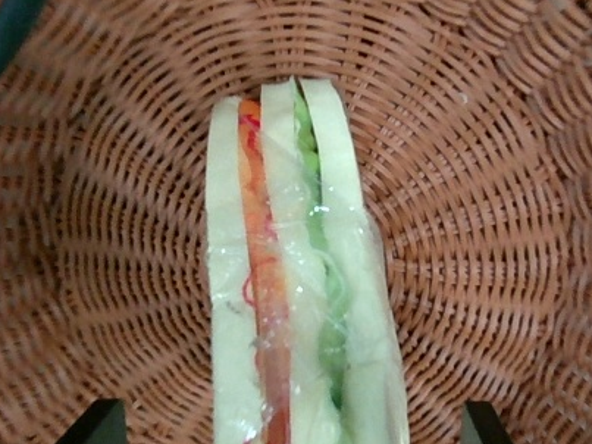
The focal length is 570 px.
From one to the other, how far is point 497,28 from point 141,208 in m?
0.16

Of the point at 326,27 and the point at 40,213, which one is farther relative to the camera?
the point at 40,213

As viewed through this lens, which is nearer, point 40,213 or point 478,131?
point 478,131

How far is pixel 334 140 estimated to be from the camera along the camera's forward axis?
0.610 ft

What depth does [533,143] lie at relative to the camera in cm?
21.4

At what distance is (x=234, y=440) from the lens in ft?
0.49

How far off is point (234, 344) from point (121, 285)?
0.365 ft

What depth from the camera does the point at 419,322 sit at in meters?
0.23

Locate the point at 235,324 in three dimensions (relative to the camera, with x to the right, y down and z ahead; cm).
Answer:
(-1.6, 2.8, 15.9)

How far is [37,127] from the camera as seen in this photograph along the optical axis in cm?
23.2

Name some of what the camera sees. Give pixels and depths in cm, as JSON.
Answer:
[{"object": "sandwich", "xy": [294, 337], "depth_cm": 15.6}, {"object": "round reddish-brown wicker basket", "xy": [572, 159], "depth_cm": 20.5}]

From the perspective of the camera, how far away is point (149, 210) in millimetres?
243

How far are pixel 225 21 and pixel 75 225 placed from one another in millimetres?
106

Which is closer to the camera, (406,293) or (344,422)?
(344,422)

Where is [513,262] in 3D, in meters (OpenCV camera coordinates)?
(0.087, 0.016, 0.223)

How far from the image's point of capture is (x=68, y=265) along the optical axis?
0.25m

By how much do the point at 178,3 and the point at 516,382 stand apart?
204 mm

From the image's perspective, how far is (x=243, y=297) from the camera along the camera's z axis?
161 millimetres
